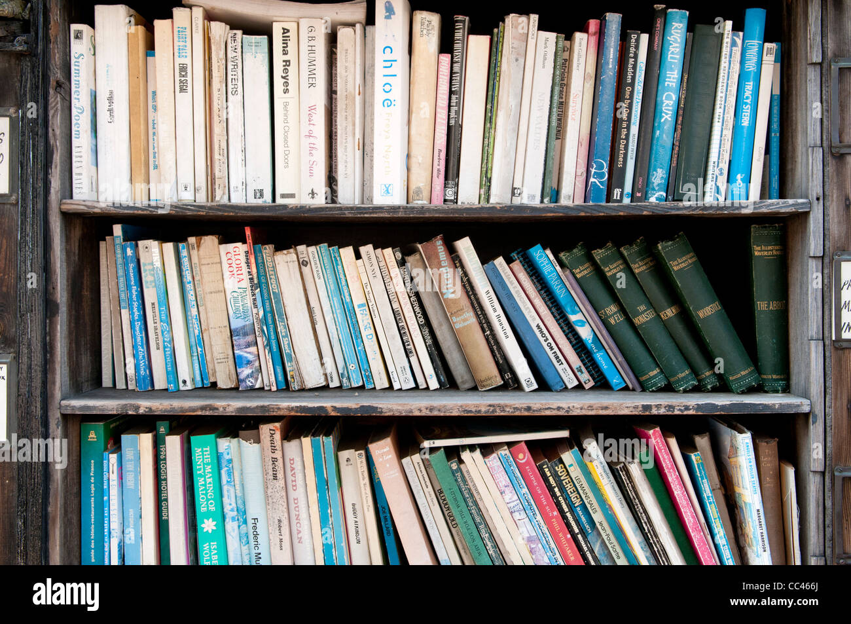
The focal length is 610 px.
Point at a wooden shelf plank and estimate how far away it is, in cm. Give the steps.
Position in the image: (427, 403)
Opposite edges: (65, 403), (805, 403)
Size in the image = 805 - 65 = 740 px
Real size ~ 85.1 cm
Depth = focal length * real size / size in the image = 610 * 85.1 / 740 = 70.2 cm
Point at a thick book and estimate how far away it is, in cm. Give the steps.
Position in the image: (745, 105)
Opposite edges: (737, 199), (756, 8)
Size in the image = sqrt((756 - 737)**2 + (199 - 8)**2) = 192 px
Real size ~ 22.5 cm
Depth = focal length * real size / size in the image = 610 * 22.5 / 192 = 71.5 cm
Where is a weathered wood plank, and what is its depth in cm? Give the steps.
Position in the image: (434, 209)
Opposite edges: (67, 209), (807, 209)
Size in the image = 807 - 67 = 740 px
Real size ~ 85.4 cm
Depth = focal length * real size / size in the image = 610 * 85.4 / 740 = 70.4 cm
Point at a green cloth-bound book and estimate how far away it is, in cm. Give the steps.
Position in the image: (771, 306)
Opposite edges: (766, 226), (776, 391)
Size in the image = sqrt((776 - 766)**2 + (391 - 226)**2) = 165 px
Real size ~ 19.9 cm
Depth = focal length * real size / size in the image = 610 * 19.9 / 165 = 73.6 cm
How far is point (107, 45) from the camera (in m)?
0.714
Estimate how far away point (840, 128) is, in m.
0.688
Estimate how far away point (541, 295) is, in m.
0.755
